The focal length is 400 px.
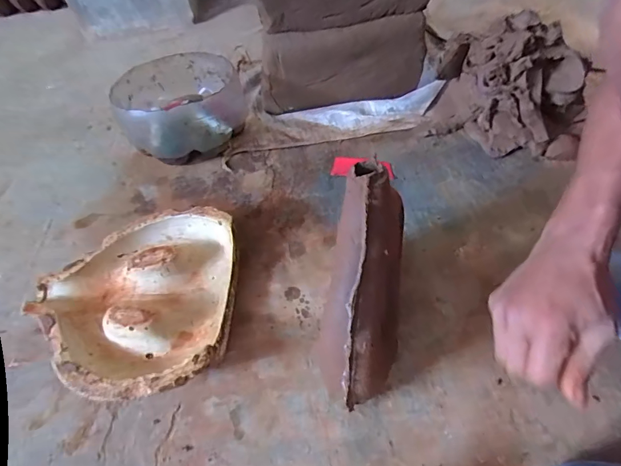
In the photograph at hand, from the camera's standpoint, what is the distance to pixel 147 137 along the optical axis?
0.709m

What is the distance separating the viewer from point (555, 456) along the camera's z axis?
0.407 m

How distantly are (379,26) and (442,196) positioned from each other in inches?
13.41

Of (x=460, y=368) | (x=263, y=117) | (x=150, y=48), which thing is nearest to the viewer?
(x=460, y=368)

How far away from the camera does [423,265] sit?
0.574 meters

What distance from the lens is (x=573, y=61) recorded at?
645 millimetres

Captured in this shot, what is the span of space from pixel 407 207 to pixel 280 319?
28.1 cm

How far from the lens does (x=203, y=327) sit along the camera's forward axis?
0.511m

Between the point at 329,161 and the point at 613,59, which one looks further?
the point at 329,161

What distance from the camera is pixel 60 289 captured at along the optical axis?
0.552 metres

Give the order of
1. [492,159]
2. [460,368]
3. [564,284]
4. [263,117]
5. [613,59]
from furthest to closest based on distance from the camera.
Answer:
[263,117], [492,159], [460,368], [564,284], [613,59]

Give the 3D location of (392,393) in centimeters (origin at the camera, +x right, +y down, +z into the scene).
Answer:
(9.5, 18.5, 46.0)

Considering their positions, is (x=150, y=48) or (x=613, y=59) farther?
(x=150, y=48)

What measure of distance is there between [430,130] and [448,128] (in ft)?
0.112

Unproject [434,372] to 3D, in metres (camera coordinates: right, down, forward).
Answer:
(0.148, 0.167, 0.474)

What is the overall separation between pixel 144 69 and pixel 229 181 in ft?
1.035

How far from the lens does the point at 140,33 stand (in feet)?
4.069

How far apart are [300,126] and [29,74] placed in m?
0.990

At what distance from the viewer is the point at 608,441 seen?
412 mm

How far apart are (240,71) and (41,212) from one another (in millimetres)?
556

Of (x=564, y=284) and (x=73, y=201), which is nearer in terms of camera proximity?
(x=564, y=284)

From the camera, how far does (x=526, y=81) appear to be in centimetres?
64.8

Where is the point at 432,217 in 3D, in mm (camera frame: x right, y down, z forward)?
(195, -24, 635)
